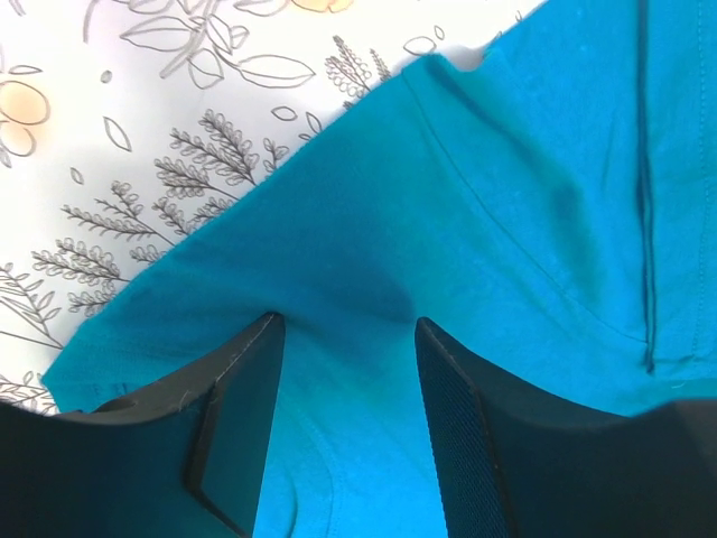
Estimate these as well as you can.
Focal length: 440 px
* **lens-to-spot at (659, 108) distance:** 0.134 meters
* **lens-to-spot at (70, 86) distance:** 0.116 meters
* **lens-to-spot at (504, 262) distance:** 0.150 meters
* **lens-to-spot at (388, 260) distance:** 0.145 meters
